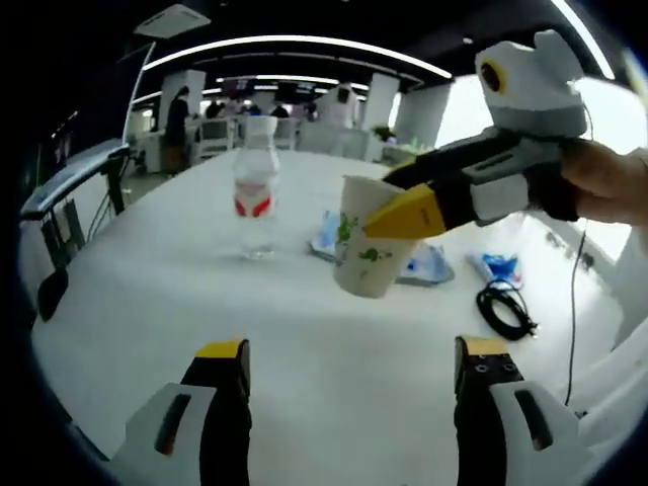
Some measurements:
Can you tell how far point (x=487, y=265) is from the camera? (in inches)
From the lens, point (x=487, y=265) is about 13.0 inches away.

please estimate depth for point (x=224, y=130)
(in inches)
The camera is separated from point (x=224, y=130) by 80.6 inches.

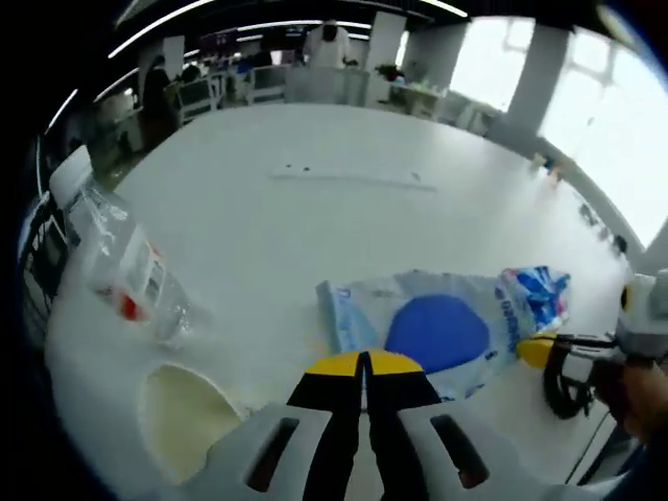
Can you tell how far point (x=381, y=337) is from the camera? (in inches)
From the lens, point (x=381, y=337) is about 6.9 inches away.

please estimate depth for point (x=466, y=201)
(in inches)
The camera is separated from point (x=466, y=201) by 14.3 inches.

